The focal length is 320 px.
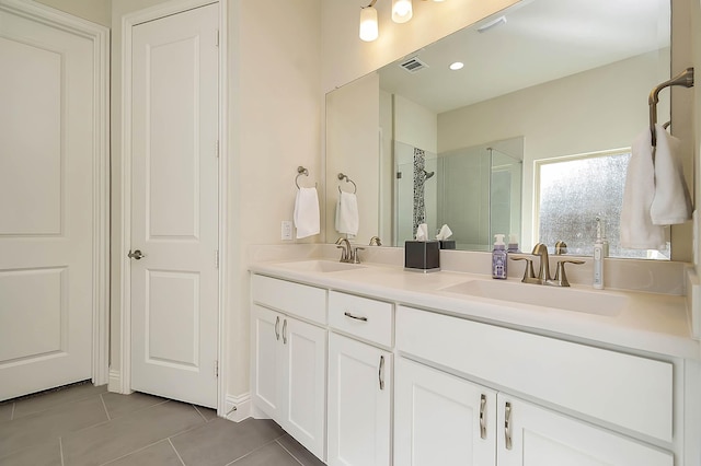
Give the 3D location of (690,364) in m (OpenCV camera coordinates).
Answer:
(0.63, 0.25, 0.60)

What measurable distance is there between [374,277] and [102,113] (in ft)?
7.32

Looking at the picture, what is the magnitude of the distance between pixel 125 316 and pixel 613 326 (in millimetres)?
2429

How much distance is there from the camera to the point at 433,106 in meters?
1.66

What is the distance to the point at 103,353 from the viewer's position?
7.26 ft

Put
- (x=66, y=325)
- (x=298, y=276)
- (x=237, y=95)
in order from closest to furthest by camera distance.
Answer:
1. (x=298, y=276)
2. (x=237, y=95)
3. (x=66, y=325)

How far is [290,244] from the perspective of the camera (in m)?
2.07

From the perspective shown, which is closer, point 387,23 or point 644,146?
point 644,146

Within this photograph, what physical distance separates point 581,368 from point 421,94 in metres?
1.45

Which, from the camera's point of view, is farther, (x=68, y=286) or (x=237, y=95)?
(x=68, y=286)

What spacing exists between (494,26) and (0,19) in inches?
109

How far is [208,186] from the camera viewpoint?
1.86 m

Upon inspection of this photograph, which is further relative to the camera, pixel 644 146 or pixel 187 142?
pixel 187 142

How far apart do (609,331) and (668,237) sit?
0.62m

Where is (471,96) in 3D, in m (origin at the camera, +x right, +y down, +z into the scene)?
(0.57, -0.64, 1.50)

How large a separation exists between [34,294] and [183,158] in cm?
132

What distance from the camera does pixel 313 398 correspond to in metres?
1.37

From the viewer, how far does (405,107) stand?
5.91 ft

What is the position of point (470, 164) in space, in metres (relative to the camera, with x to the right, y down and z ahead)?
(0.56, -0.32, 1.51)

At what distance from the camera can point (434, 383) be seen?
3.13ft

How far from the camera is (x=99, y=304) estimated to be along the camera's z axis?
221 centimetres

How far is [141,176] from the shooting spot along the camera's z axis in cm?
201

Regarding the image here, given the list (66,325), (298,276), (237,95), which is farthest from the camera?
(66,325)
